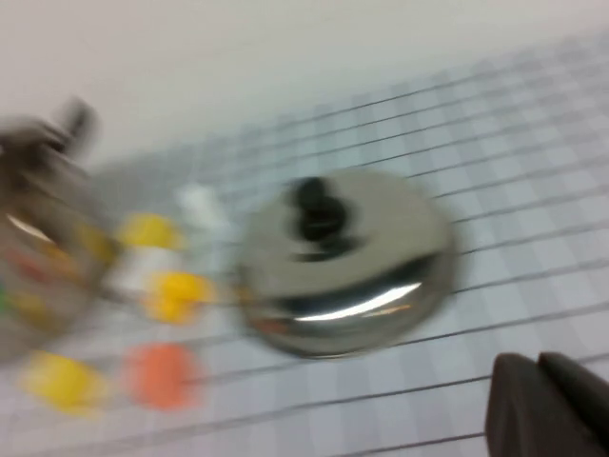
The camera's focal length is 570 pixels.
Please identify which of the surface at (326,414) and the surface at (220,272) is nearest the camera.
surface at (326,414)
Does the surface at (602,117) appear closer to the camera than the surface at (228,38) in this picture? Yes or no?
yes
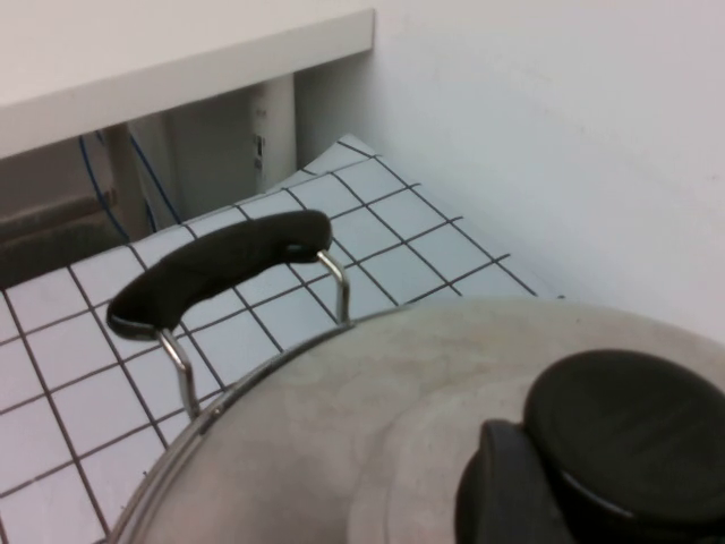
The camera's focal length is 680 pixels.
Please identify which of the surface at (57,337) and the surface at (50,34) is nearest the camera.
surface at (57,337)
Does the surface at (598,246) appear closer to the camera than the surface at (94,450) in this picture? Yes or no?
no
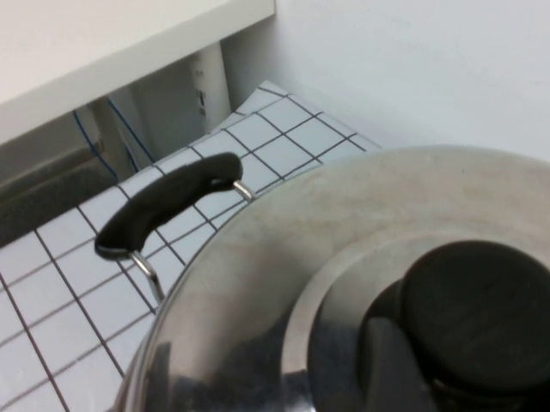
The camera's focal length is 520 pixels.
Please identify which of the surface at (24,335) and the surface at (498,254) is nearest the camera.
surface at (498,254)
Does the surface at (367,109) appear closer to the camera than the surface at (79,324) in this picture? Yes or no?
no
